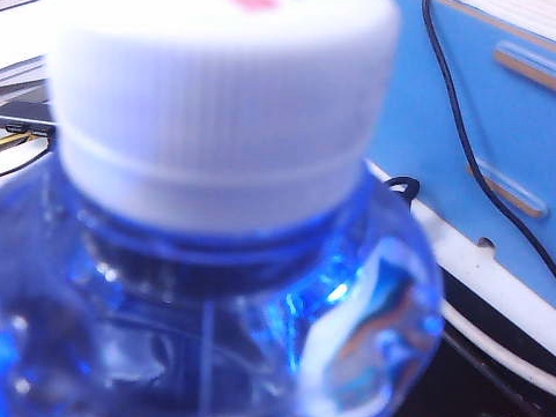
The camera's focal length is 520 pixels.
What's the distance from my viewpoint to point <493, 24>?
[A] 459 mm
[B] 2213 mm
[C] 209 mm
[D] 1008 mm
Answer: [C] 209 mm
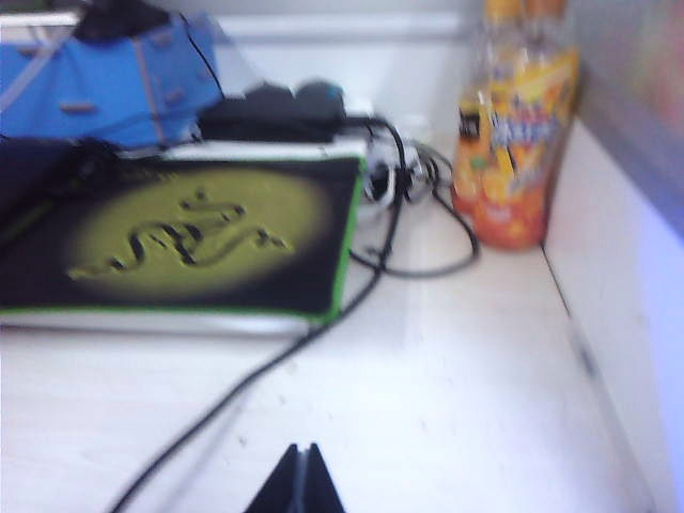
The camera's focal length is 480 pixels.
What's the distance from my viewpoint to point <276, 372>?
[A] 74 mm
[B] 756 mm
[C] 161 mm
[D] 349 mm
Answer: [D] 349 mm
